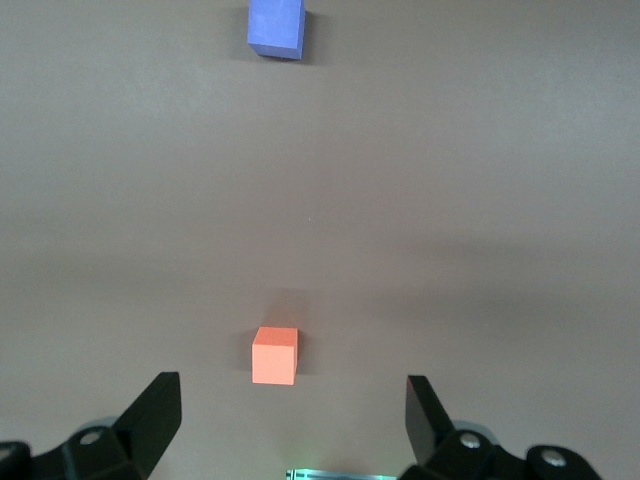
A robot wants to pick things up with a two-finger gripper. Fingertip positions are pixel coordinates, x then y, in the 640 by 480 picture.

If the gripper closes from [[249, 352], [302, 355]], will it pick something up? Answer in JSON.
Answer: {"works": true}

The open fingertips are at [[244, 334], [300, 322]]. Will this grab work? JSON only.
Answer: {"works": false, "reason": "slips"}

